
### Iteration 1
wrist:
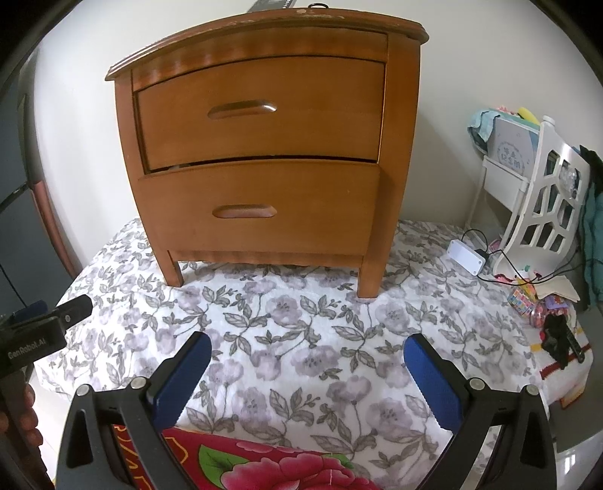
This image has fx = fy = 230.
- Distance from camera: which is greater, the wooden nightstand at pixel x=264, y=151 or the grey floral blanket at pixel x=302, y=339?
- the grey floral blanket
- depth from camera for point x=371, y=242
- 15 inches
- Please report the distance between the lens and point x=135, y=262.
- 21 inches

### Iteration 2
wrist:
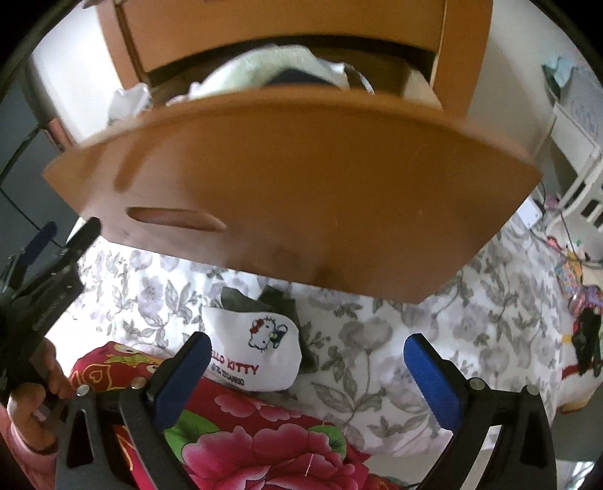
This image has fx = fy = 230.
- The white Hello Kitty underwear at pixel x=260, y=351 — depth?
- 8 inches

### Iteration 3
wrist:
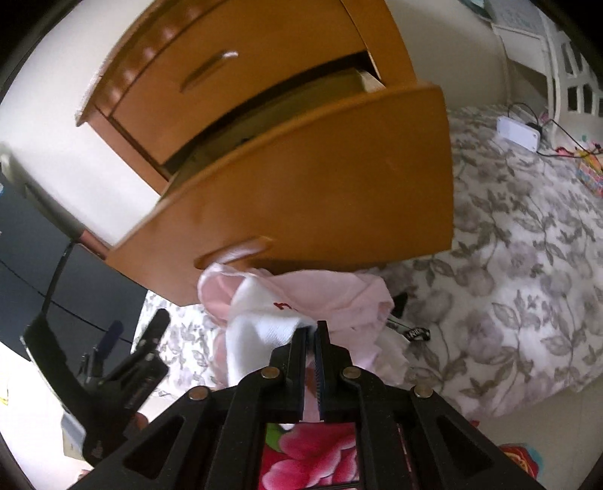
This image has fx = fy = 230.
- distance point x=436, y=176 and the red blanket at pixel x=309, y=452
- 8 inches
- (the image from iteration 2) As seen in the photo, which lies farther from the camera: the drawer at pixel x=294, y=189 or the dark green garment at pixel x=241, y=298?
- the dark green garment
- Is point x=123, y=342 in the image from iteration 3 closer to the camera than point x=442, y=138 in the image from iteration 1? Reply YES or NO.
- NO
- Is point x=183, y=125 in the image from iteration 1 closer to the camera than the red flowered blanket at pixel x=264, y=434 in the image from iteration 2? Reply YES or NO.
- NO
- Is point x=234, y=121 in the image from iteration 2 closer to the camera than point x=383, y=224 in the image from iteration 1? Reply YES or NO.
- YES
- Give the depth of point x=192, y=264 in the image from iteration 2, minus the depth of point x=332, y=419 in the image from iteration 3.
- 11 inches
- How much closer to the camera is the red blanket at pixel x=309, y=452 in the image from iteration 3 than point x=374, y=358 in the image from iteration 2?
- 6 inches
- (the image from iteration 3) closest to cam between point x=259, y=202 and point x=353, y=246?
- point x=259, y=202
